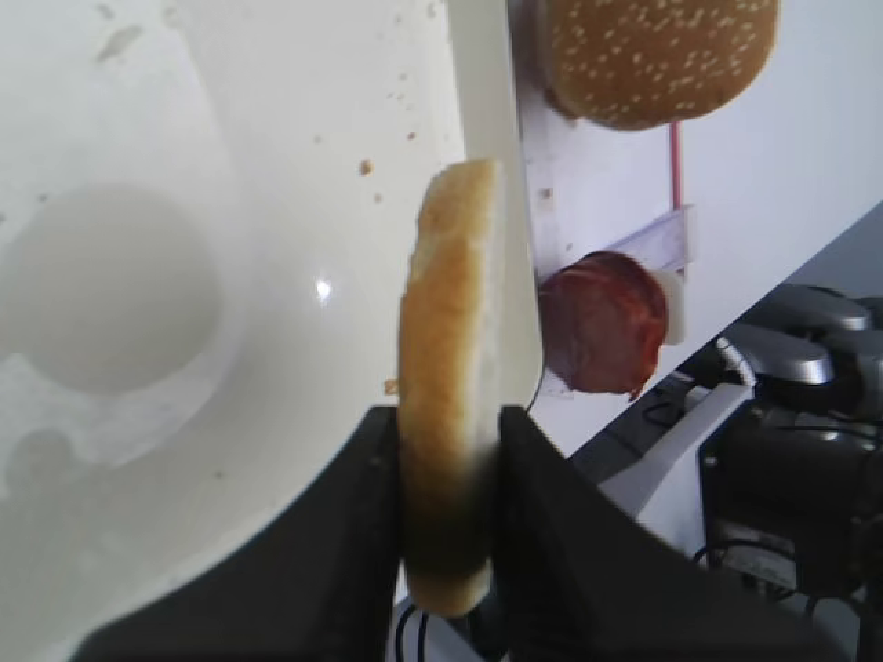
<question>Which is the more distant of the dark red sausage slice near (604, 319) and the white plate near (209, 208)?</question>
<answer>dark red sausage slice</answer>
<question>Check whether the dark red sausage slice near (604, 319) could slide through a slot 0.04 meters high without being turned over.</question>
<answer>nope</answer>
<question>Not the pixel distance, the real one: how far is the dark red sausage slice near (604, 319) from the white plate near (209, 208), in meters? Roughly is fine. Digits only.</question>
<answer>0.17</answer>
